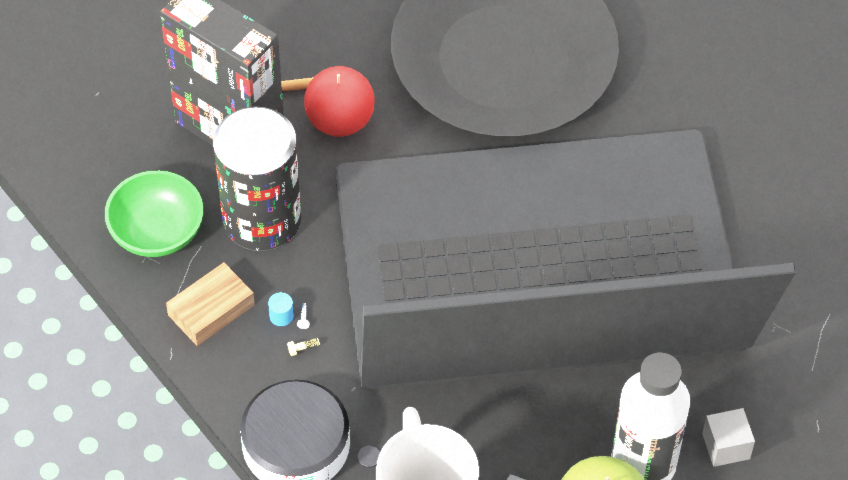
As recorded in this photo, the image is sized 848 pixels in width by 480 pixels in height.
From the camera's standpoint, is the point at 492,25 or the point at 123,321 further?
the point at 492,25

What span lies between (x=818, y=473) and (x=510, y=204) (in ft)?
1.123

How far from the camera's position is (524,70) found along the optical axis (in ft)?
6.748

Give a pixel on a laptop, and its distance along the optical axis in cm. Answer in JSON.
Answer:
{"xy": [544, 243], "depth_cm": 195.0}

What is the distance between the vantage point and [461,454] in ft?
5.762

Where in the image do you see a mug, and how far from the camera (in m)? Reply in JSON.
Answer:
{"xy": [426, 453], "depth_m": 1.779}

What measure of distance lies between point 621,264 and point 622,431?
196 millimetres

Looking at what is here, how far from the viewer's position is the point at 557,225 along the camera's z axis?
1.961m

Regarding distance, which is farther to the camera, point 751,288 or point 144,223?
point 144,223

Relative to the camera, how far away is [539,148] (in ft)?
6.570

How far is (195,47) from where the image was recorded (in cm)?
190.4

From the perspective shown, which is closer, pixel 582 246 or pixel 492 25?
pixel 582 246

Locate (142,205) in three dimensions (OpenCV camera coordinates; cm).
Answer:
(-23.7, -2.9, 197.6)

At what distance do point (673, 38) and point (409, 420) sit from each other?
0.503 meters

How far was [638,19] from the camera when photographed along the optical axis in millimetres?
2093

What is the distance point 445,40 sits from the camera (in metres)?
2.074

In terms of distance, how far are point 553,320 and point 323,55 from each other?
422mm

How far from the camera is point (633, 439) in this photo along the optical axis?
5.841 ft

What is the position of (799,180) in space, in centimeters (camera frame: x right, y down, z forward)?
(32.0, -5.1, 200.1)
